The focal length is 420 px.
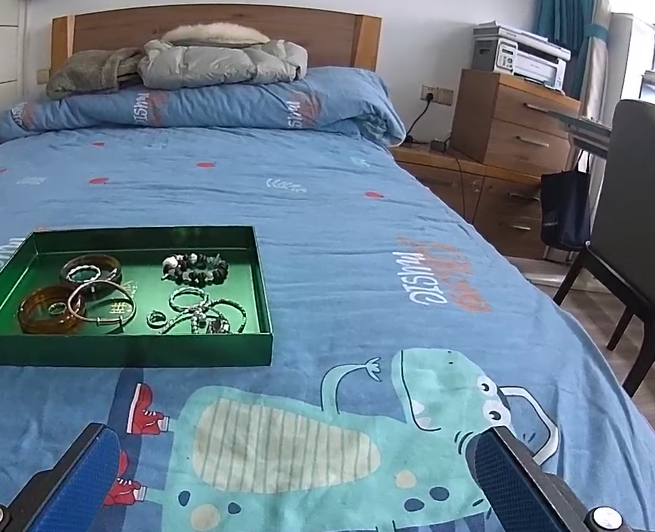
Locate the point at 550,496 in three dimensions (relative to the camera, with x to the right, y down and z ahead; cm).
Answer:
(4.9, 4.7, 7.0)

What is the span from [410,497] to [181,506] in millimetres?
154

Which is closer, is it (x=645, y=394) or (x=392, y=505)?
(x=392, y=505)

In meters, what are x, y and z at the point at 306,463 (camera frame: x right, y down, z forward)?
(-0.013, 0.138, 0.270)

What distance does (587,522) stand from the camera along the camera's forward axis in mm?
60

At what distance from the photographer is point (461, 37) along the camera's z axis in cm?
184.1

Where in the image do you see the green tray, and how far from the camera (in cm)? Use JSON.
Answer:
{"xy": [115, 350], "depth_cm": 31.1}

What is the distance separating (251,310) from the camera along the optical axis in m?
0.418

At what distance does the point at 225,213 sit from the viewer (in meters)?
0.665

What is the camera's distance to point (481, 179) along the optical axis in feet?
5.803

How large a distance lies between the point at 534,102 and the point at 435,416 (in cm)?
179.1

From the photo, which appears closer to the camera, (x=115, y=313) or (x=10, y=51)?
(x=115, y=313)

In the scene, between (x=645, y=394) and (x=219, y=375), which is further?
(x=645, y=394)

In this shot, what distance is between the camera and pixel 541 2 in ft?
5.641

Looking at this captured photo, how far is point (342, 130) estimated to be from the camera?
149.7cm

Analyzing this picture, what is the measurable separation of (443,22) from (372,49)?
43.0 cm

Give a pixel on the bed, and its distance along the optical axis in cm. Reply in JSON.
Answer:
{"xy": [357, 221], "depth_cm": 70.7}

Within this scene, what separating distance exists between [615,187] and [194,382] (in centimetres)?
107.2

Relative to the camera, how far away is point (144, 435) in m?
0.267
